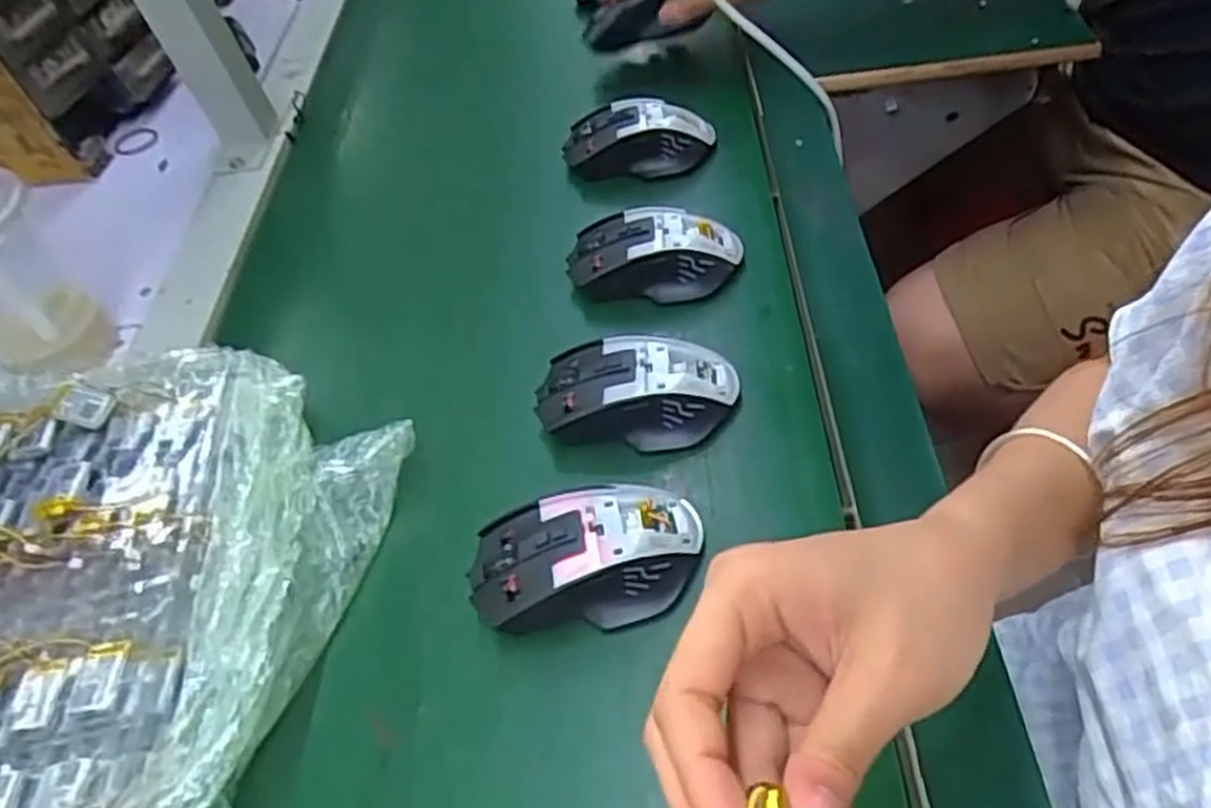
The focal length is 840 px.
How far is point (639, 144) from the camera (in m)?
0.622
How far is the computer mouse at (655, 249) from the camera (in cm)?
56.3
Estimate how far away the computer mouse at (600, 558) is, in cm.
41.9
